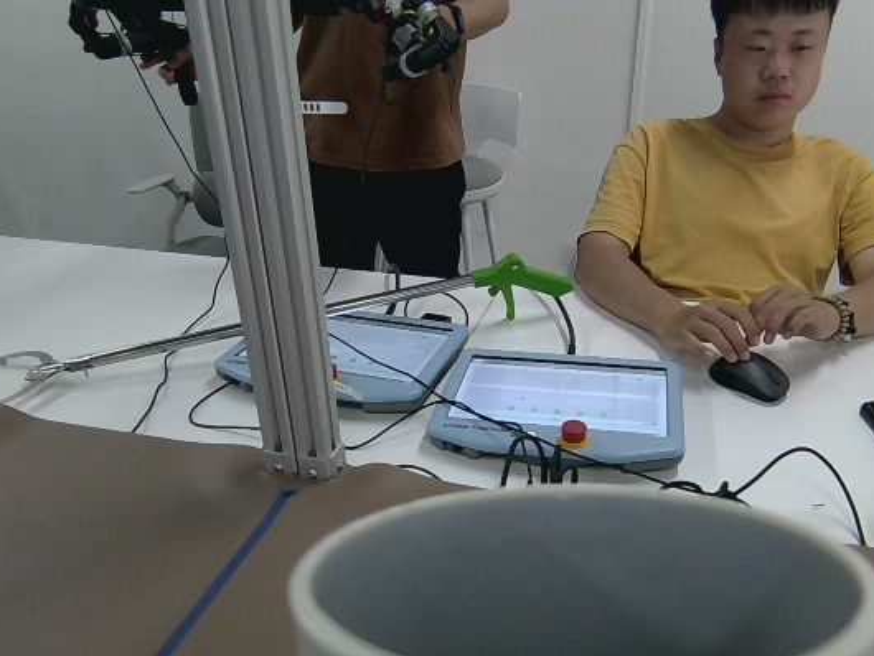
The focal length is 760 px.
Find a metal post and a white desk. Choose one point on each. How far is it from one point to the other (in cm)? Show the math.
Metal post: pixel (281, 248), depth ≈ 57.4 cm
White desk: pixel (73, 279), depth ≈ 135.5 cm
Gap across the image ≈ 60.5 cm
Depth gap = 135.5 - 57.4 = 78.1 cm
Total distance = √(gap across the image² + depth gap²) = √(60.5² + 78.1²) = 98.8 cm
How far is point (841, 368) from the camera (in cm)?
107.7
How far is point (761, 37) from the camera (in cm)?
121.0
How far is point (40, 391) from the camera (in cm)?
101.7
